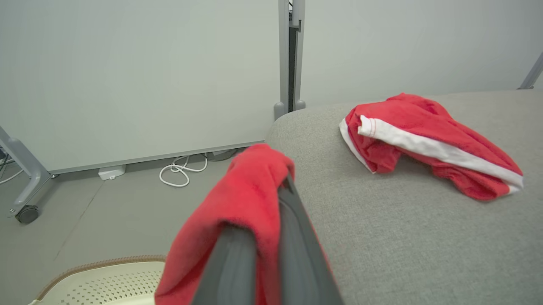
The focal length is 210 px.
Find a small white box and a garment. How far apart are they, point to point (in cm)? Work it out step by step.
Small white box: pixel (108, 173), depth ≈ 82.4 cm
Garment: pixel (406, 125), depth ≈ 24.6 cm
Difference across the image ≈ 83.0 cm
Depth difference = 82.4 - 24.6 = 57.8 cm
Straight-line distance = √(difference across the image² + depth difference²) = √(83.0² + 57.8²) = 101.1 cm
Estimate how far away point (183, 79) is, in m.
0.66
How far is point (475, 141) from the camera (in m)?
0.24
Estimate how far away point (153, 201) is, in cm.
73.4
